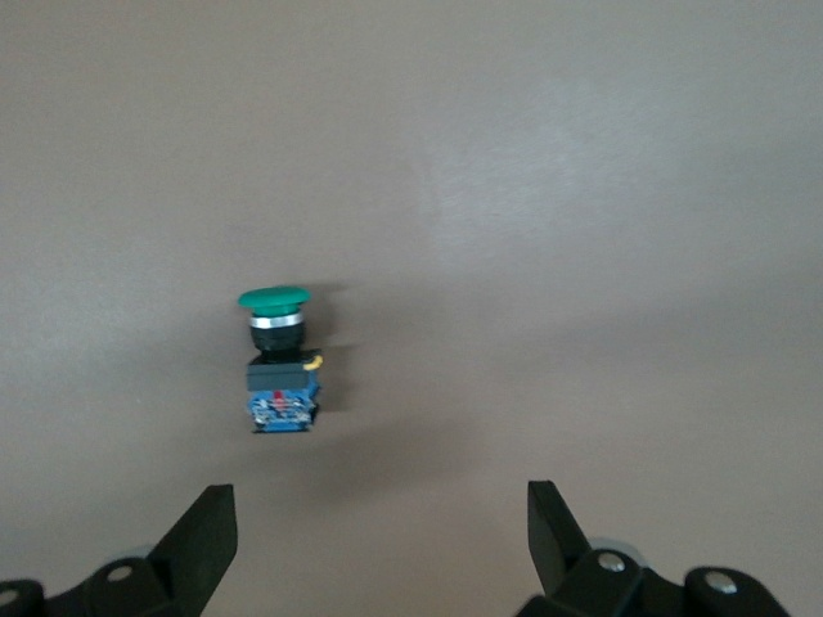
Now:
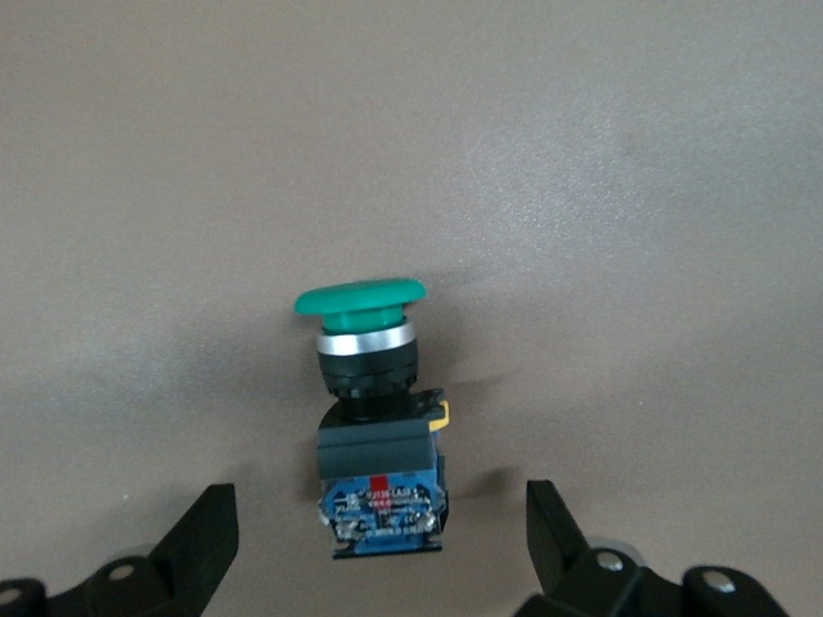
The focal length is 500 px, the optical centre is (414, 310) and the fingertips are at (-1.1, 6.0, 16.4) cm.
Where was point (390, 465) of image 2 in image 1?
[284, 386]
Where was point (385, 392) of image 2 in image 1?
[282, 348]
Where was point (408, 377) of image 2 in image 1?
[297, 341]
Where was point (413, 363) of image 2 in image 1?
[301, 333]
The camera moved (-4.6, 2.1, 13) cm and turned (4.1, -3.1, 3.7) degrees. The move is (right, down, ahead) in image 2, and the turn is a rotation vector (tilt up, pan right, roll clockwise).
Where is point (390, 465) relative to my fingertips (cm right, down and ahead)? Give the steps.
In image 1: (284, 386)
Lens distortion: small
Corrected for the turn = (284, 386) rotated by (-4.1, 3.1, -3.7) degrees = (317, 429)
Parallax in x = 317 − 390 = -73 px
Pixels from centre = 317 − 414 = -97 px
Depth = (focal length × move right − pixels from centre × move ahead) / parallax = (500 × (-4.6) − (-97) × 13) / (-73) = (-2300 − (-1261)) / (-73) = -1039 / (-73) = 14.2 cm
Right of the camera = (x − centre x) × depth / focal length = (390 − 414) × 14.2 / 500 = -0.7 cm
Down from the camera = (y − centre y) × depth / focal length = (465 − 310) × 14.2 / 500 = 4.4 cm
From the fingertips = (right, down, depth) − fingertips = (-0.7, 4.4, 14.2) − (-1.1, 6.0, 16.4) = (0.4, -1.6, -2.2) cm
Between the fingers? maybe
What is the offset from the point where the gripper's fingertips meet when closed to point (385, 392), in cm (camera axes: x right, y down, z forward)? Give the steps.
In image 1: (282, 348)
Lens distortion: small
Corrected for the turn = (282, 348) rotated by (-4.1, 3.1, -3.7) degrees = (313, 391)
Parallax in x = 313 − 385 = -72 px
Pixels from centre = 313 − 414 = -101 px
Depth = (focal length × move right − pixels from centre × move ahead) / parallax = (500 × (-4.6) − (-101) × 13) / (-72) = (-2300 − (-1313)) / (-72) = -987 / (-72) = 13.7 cm
Right of the camera = (x − centre x) × depth / focal length = (385 − 414) × 13.7 / 500 = -0.8 cm
Down from the camera = (y − centre y) × depth / focal length = (392 − 310) × 13.7 / 500 = 2.2 cm
From the fingertips = (right, down, depth) − fingertips = (-0.8, 2.2, 13.7) − (-1.1, 6.0, 16.4) = (0.3, -3.8, -2.7) cm
Between the fingers? no
